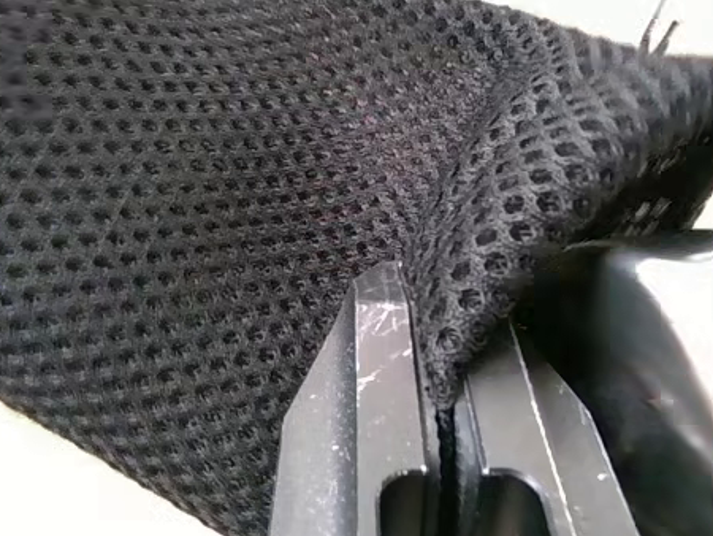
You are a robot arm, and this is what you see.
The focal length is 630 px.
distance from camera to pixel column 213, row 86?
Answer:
Roughly 10.9 cm.
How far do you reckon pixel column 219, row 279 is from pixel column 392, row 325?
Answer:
Roughly 4.0 cm.
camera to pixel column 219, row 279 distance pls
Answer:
Roughly 9.9 cm.
